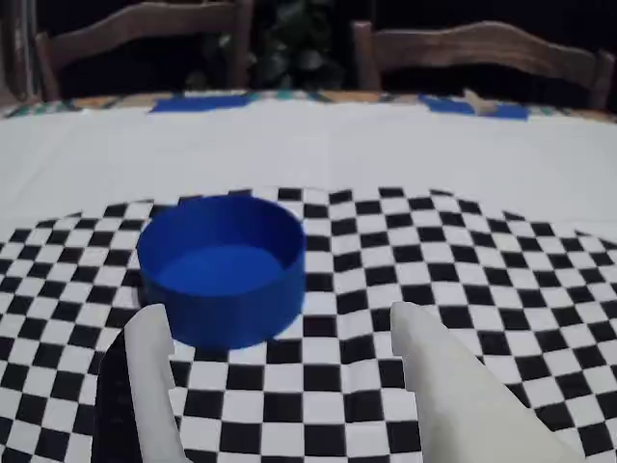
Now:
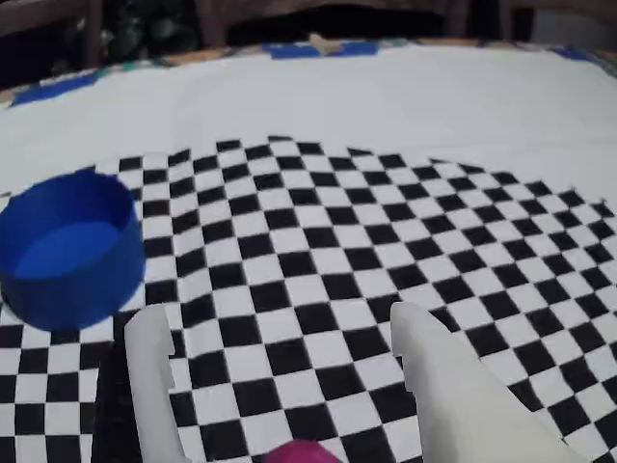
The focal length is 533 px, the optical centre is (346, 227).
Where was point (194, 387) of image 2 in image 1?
[347, 421]
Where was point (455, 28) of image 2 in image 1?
[599, 102]
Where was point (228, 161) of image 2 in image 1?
[391, 208]
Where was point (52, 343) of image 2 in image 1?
[196, 359]
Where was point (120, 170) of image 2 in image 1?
[279, 199]
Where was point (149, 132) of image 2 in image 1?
[309, 166]
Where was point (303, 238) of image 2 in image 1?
[462, 294]
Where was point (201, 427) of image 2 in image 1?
[350, 459]
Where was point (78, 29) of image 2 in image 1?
[220, 45]
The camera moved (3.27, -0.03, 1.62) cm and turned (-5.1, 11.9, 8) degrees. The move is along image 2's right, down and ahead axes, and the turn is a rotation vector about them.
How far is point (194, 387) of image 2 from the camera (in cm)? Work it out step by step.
Match in image 1: (347, 421)
Lens distortion: too large to triangulate
Depth by eye ~ 22.9 cm
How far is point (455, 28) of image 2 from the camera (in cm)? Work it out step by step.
Match in image 1: (599, 102)
Lens distortion: too large to triangulate
Depth by eye ~ 67.4 cm
